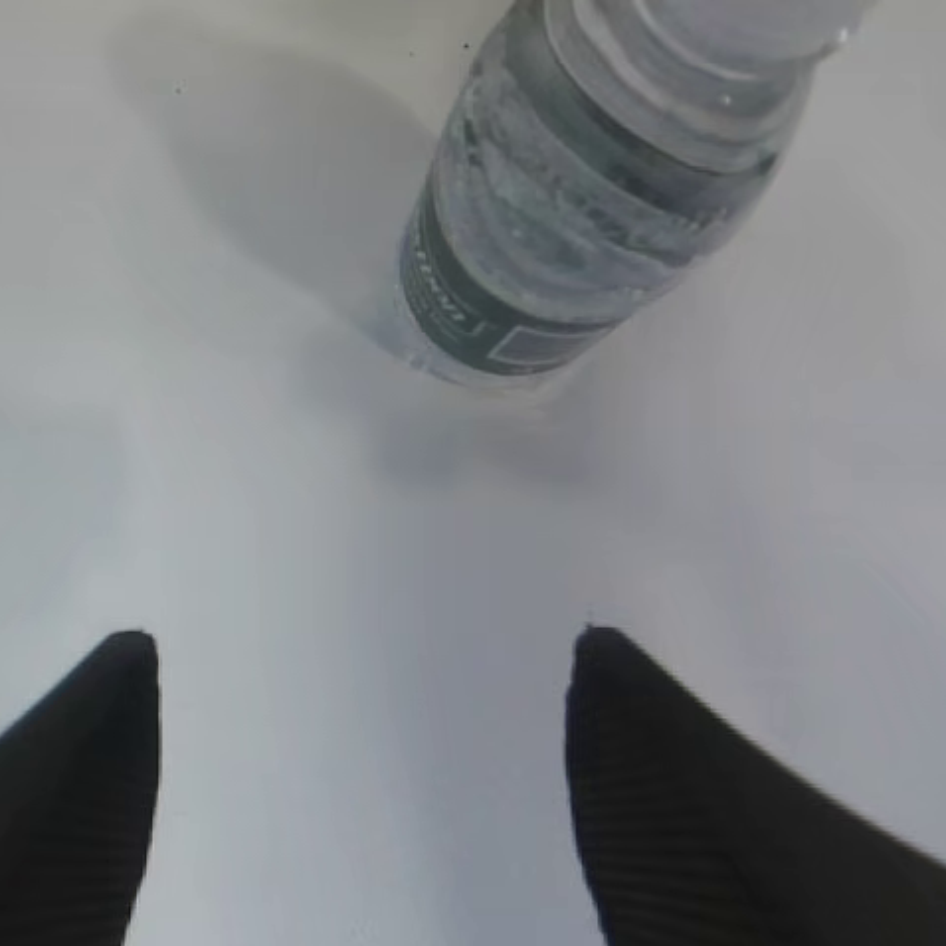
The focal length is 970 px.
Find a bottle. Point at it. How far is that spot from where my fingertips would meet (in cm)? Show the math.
Where the fingertips would meet: pixel (365, 700), depth ~ 12.0 cm
Bottle: pixel (616, 133), depth ~ 14.7 cm
Forward = object depth - fingertip depth = 14.7 - 12.0 = 2.7 cm
Right of the fingertips ~ 3.8 cm
Down from the fingertips ~ -7.8 cm
Distance = sqrt(forward**2 + right**2 + down**2) = sqrt(2.7**2 + 3.8**2 + (-7.8)**2) = 9.1 cm
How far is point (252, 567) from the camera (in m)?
0.263
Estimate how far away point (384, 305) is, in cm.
27.7
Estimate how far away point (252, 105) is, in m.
0.283
